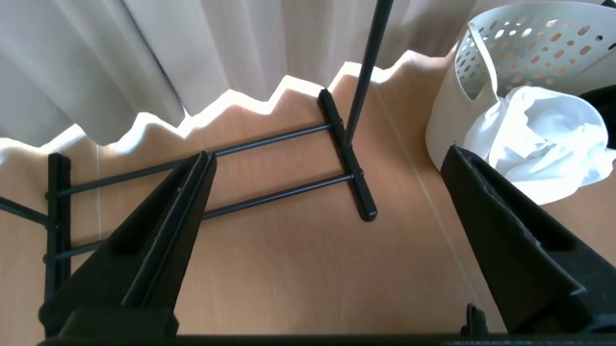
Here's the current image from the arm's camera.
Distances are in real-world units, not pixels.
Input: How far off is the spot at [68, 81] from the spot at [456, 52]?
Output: 80.6 centimeters.
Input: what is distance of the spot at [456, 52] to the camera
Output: 62.6 centimeters.
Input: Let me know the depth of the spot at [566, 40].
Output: 73.7 centimeters.
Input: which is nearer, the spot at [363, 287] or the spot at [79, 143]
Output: The spot at [363, 287].
